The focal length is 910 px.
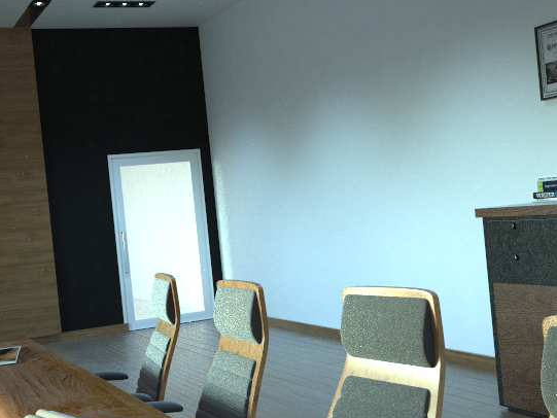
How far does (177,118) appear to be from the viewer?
11.4 m

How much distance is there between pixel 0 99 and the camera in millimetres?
10437

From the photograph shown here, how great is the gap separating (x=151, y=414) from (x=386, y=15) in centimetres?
562

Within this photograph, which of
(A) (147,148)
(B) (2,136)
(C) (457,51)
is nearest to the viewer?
(C) (457,51)

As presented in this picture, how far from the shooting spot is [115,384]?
7587mm

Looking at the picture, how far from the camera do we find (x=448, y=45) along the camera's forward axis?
6965 millimetres

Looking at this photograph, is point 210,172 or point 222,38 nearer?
point 222,38

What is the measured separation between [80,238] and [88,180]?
0.70 m

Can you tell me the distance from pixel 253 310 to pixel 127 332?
820cm

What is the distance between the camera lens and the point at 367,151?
26.8 ft

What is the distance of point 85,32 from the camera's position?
36.1 ft

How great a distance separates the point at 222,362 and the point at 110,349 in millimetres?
6612

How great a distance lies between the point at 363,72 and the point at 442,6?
1.25 metres

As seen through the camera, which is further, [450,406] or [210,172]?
[210,172]

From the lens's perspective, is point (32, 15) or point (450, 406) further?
point (32, 15)

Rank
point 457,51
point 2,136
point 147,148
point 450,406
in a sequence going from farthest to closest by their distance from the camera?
point 147,148, point 2,136, point 457,51, point 450,406

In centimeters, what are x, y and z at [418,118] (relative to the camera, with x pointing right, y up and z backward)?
(113, 72, -740)

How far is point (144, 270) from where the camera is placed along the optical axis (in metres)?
11.2

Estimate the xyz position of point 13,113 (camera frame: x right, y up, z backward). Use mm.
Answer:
(-3071, 1105, -10496)

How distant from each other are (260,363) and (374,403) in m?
0.60

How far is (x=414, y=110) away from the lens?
744cm

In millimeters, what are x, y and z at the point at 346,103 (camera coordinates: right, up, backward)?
(621, 968, -8414)

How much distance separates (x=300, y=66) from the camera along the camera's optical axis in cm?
918
